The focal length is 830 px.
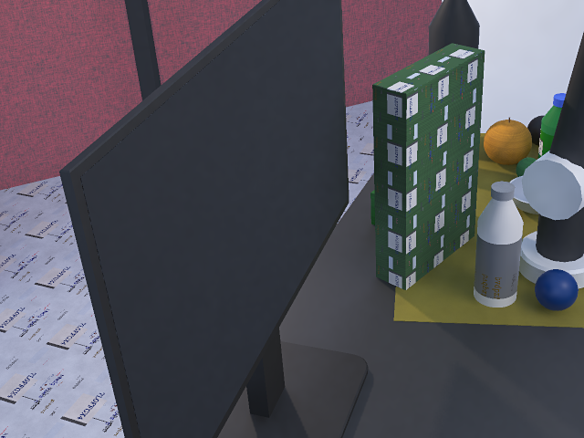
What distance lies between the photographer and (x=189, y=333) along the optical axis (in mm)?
719

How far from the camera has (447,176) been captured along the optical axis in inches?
46.37

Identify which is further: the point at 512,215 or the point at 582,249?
the point at 582,249

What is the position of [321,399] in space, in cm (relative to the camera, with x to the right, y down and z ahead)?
(3.6, 22.0, 100.7)

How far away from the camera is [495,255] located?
1104 millimetres

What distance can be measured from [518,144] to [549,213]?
1.128 feet

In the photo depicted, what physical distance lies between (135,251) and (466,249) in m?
0.765

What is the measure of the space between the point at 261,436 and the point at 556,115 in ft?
2.504

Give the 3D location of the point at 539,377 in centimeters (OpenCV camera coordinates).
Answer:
(30.8, 19.7, 102.8)

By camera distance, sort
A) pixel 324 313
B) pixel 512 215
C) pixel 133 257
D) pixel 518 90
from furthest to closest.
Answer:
pixel 518 90 > pixel 324 313 > pixel 512 215 > pixel 133 257

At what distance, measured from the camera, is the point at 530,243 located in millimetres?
1215

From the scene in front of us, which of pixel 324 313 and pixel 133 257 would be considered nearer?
pixel 133 257

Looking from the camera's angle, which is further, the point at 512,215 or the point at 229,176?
the point at 512,215

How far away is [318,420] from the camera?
3.209 feet

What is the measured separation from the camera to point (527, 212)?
133.4 cm

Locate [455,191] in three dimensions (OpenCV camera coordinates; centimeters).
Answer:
(24.0, -4.1, 121.0)

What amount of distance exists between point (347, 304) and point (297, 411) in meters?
0.228

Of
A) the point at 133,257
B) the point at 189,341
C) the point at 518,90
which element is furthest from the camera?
the point at 518,90

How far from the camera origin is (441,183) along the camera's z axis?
117.1 centimetres

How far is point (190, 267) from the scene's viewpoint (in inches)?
27.76

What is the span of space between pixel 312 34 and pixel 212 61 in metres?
0.266

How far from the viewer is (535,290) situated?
1.129 meters

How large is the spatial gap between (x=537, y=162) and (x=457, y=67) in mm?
165
